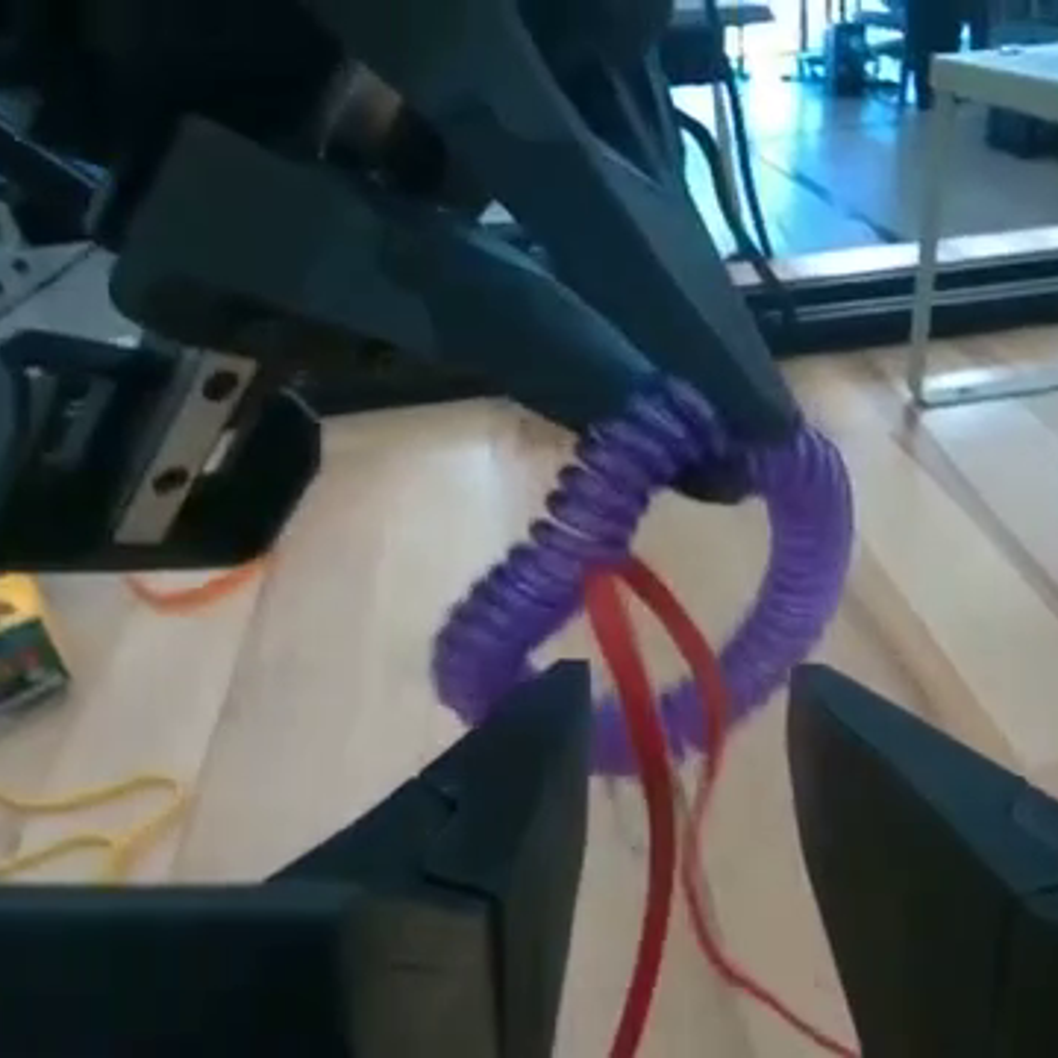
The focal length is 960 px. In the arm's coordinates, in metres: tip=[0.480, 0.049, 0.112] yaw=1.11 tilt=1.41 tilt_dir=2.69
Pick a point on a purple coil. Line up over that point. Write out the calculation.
Purple coil: pixel (662, 439)
Going straight down, the gripper lands at: (709, 696)
Error right in the image ~ -0.004 m
Error up in the image ~ 0.005 m
Image right, in the arm's axes = (cos(yaw), sin(yaw)) = (cos(1.11), sin(1.11)) = (0.445, 0.896)
Image up, in the arm's axes = (-sin(yaw), cos(yaw)) = (-0.896, 0.445)
Move = error right * image right + error up * image up = -0.004 * (0.445, 0.896) + 0.005 * (-0.896, 0.445) = (-0.006, -0.001) m
New position = tip + move = (0.480, 0.049) + (-0.006, -0.001) = (0.474, 0.048) m
Distance to move = sqrt((-0.006)**2 + (-0.001)**2) = 0.006 m
Lined up before moving (within 0.02 m)? 0.006 < 0.02, so yes
